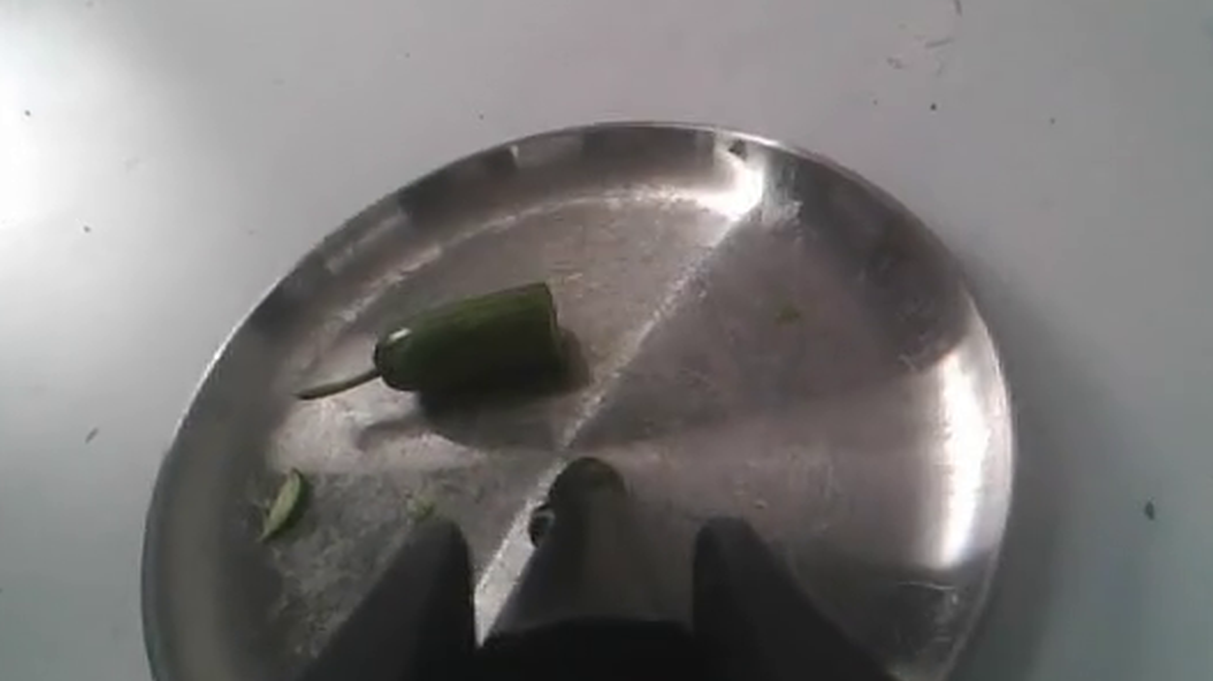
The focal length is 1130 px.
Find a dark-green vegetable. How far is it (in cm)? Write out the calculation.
Pixel: (473, 341)
Edge pixels: (422, 313), (436, 393)
Span in pixels = √((436 - 422)² + (393 - 313)²) = 81 px
True span ≈ 2.5 cm
Depth = focal length · true span / span in pixels = 1130 · 2.5 / 81 = 34.9 cm
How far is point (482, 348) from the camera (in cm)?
34.6
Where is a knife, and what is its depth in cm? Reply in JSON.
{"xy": [590, 654], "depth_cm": 10.7}
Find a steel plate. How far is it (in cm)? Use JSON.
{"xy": [855, 385], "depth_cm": 32.5}
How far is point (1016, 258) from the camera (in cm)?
35.1
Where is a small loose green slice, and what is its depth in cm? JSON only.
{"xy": [281, 502], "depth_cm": 34.5}
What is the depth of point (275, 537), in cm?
33.8
